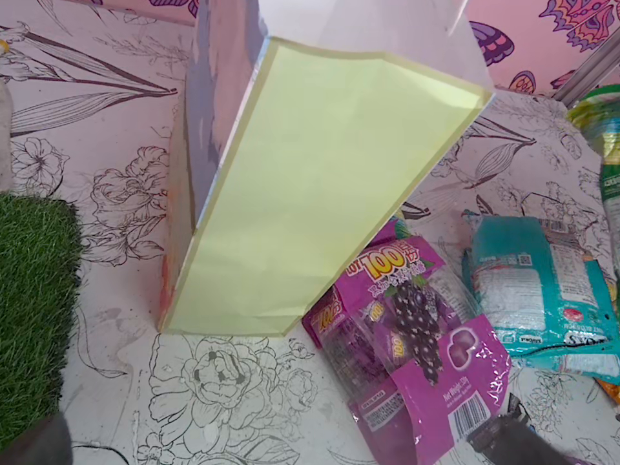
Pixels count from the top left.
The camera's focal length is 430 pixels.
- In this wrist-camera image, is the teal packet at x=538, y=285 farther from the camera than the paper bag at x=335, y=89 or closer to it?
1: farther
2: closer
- 1
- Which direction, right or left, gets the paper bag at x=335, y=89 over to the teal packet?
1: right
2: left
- 1
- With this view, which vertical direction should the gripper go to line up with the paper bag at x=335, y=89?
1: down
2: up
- 2
